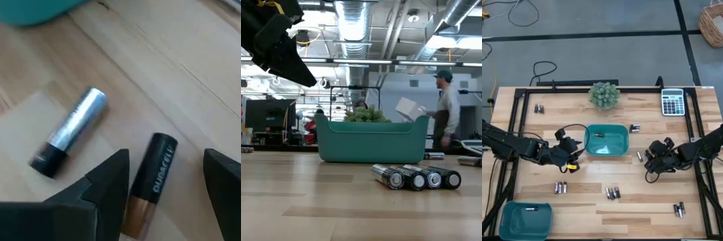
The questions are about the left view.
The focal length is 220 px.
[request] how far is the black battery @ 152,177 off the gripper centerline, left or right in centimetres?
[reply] left 0.7 centimetres
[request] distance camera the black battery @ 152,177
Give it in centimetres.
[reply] approximately 10.1 centimetres
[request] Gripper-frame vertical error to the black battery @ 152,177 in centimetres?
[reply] down 0.4 centimetres
